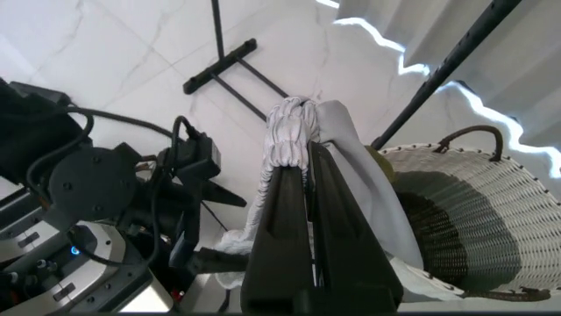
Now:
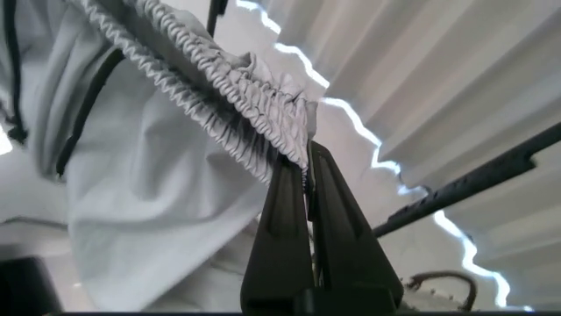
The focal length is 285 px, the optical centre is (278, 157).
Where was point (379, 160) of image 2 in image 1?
[405, 65]
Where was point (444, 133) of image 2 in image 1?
[467, 17]
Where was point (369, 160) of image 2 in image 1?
[395, 68]
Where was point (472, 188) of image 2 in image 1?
[475, 40]
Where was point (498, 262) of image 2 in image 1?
[547, 135]
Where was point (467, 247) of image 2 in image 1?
[512, 129]
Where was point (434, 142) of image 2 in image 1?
[458, 30]
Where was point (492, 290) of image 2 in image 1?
[544, 163]
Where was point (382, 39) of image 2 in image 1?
out of view
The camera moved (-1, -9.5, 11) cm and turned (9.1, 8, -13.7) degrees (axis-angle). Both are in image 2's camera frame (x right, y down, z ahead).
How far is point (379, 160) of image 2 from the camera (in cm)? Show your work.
Same point in image 1: (405, 65)
Lens distortion: small
With the camera's turn undone = (405, 65) rotated by (-9.1, -8, 13.7) degrees = (368, 141)
Disparity in y = 141 − 160 = -19 px
Pixels from centre = 141 − 157 = -16 px
Depth = (focal length × move down − pixels from centre × move ahead) ÷ disparity = (285 × (-9.5) − (-16) × 11) ÷ (-19) = (-2707.5 − (-176)) ÷ (-19) = -2531.5 ÷ (-19) = 133.2 cm
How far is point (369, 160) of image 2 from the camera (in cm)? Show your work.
Same point in image 1: (395, 68)
Lens distortion: small
With the camera's turn undone = (395, 68) rotated by (-9.1, -8, 13.7) degrees = (359, 141)
Disparity in y = 141 − 160 = -19 px
Pixels from centre = 141 − 157 = -16 px
Depth = (focal length × move down − pixels from centre × move ahead) ÷ disparity = (285 × (-9.5) − (-16) × 11) ÷ (-19) = (-2707.5 − (-176)) ÷ (-19) = -2531.5 ÷ (-19) = 133.2 cm
